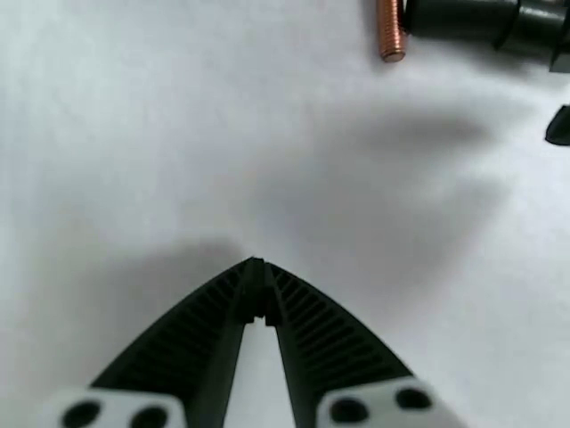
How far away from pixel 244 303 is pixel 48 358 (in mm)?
85

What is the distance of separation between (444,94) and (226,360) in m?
0.128

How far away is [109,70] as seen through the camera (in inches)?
6.10

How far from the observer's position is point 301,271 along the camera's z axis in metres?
0.150

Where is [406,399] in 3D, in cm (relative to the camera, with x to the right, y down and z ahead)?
(2.3, 3.5, 7.6)

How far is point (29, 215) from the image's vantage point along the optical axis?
0.151 meters

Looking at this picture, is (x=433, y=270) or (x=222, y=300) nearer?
(x=222, y=300)

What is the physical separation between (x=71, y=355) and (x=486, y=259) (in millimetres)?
155

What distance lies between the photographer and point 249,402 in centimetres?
14.2

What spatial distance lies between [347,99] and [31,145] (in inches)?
4.77

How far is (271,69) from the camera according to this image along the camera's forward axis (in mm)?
159

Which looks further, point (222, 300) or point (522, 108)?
point (522, 108)

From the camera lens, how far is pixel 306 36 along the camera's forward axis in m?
0.161

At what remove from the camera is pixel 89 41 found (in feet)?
0.506

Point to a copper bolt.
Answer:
(389, 31)

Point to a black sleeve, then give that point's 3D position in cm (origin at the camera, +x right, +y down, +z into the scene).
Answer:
(463, 17), at (6.4, -7.1, 14.6)

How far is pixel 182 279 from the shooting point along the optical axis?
14.7 cm

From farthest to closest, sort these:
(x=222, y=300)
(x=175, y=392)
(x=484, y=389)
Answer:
(x=484, y=389), (x=222, y=300), (x=175, y=392)

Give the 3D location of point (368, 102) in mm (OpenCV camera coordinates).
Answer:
(33, -44, 158)
